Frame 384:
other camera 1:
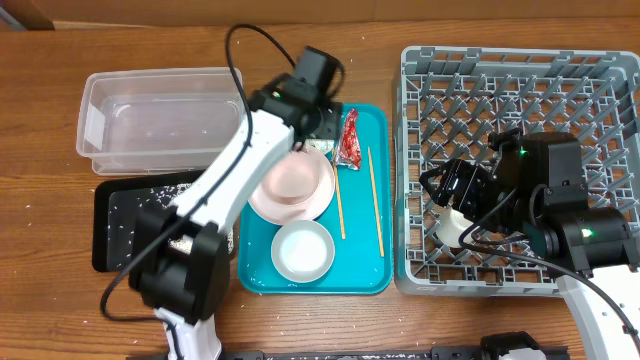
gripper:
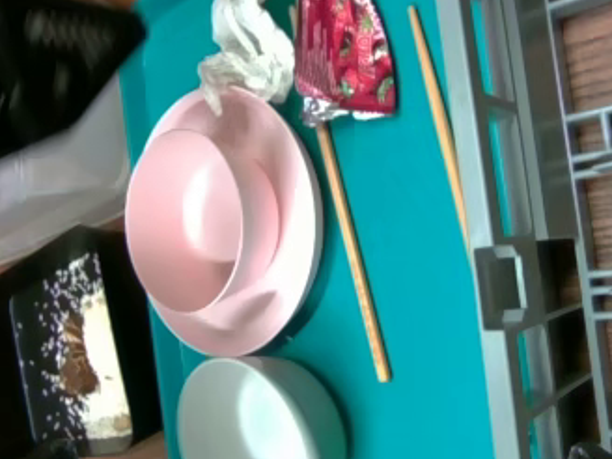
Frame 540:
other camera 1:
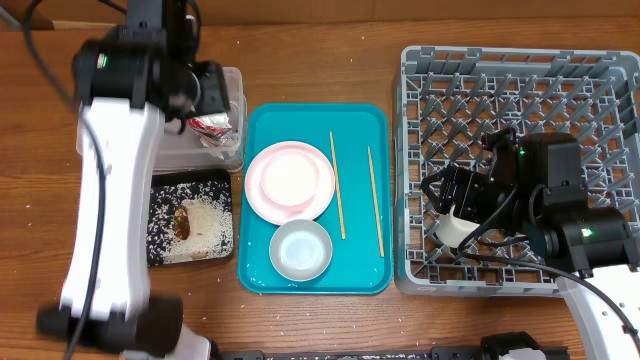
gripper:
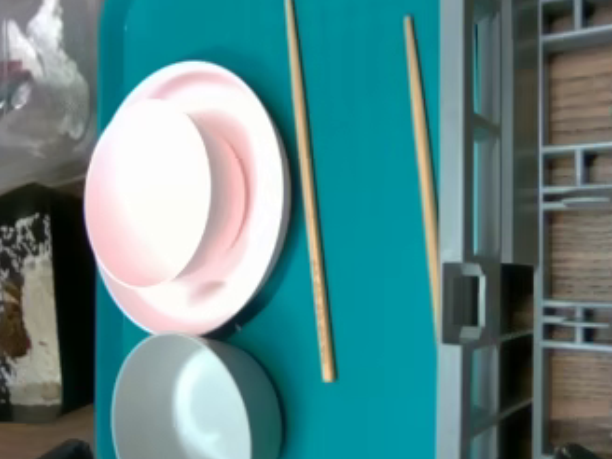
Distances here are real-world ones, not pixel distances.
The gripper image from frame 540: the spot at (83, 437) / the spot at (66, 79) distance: 0.287 m
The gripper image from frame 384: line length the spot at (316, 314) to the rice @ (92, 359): 0.266 m
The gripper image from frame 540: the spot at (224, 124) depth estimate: 0.399 m
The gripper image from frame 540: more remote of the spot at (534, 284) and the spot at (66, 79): The spot at (66, 79)
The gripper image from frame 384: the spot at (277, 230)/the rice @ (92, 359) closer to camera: The spot at (277, 230)
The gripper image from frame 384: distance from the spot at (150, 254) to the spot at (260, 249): 0.103 m
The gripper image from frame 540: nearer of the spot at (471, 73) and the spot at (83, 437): The spot at (471, 73)
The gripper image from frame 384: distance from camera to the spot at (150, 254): 0.436 m
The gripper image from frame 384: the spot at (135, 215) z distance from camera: 0.438 m
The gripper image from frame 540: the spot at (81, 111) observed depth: 0.478 m
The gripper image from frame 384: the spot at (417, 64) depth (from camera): 0.338 m
